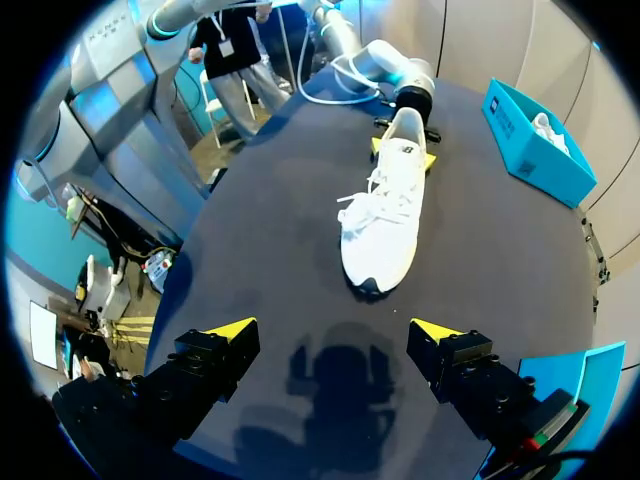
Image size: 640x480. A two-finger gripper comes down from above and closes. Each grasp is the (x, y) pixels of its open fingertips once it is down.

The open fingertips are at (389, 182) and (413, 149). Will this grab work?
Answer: No

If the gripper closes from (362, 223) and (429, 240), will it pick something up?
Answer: No

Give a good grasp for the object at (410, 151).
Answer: [[363, 184], [427, 198]]

